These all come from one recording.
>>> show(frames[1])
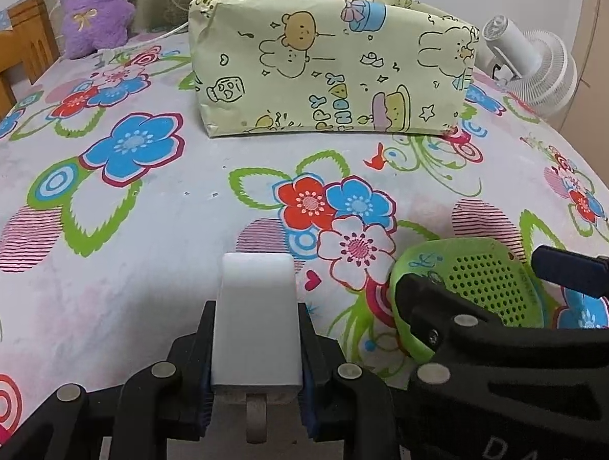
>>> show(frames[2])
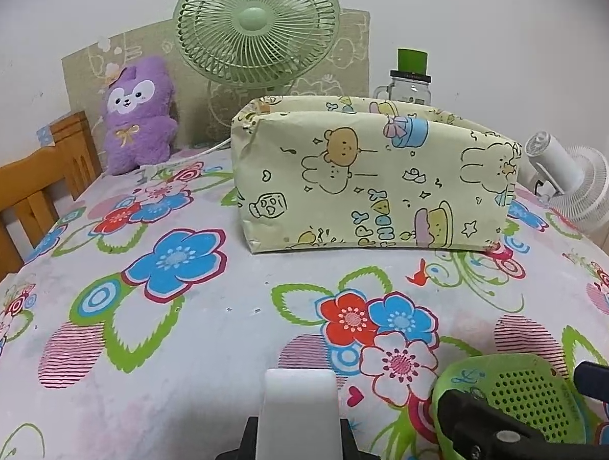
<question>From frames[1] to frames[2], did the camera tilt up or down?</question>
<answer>up</answer>
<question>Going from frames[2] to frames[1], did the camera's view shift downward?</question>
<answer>yes</answer>
